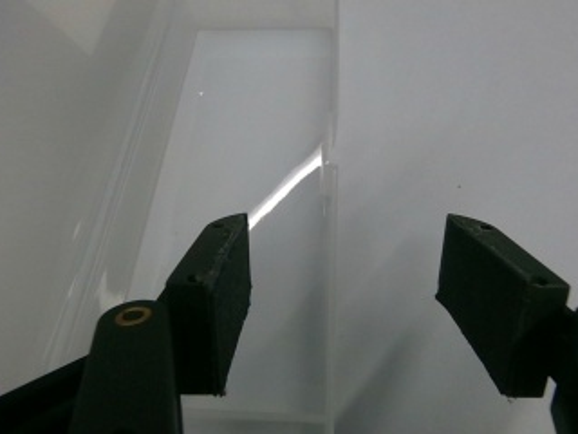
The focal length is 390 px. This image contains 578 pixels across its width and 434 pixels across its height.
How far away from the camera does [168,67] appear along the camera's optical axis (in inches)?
7.72

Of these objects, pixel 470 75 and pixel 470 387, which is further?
pixel 470 75

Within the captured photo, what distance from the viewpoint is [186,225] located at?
0.15 m

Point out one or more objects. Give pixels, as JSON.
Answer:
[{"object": "clear plastic box", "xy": [237, 170]}]

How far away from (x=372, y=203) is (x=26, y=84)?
0.592 feet

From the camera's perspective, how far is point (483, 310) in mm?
79

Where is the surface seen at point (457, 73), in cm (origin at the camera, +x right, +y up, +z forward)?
(7.8, 6.6, 17.5)

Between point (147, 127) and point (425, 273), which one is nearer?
point (425, 273)

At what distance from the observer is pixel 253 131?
0.17m

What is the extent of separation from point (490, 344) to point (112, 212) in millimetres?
141

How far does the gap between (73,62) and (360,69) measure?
145 mm

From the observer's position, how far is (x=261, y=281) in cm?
13.9

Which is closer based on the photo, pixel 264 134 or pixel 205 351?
pixel 205 351

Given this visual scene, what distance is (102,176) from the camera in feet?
0.56

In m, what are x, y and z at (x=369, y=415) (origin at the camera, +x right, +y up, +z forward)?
(0.024, -0.059, 0.115)

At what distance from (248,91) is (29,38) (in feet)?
0.43

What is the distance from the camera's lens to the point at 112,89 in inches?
7.59

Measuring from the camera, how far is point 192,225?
153 millimetres
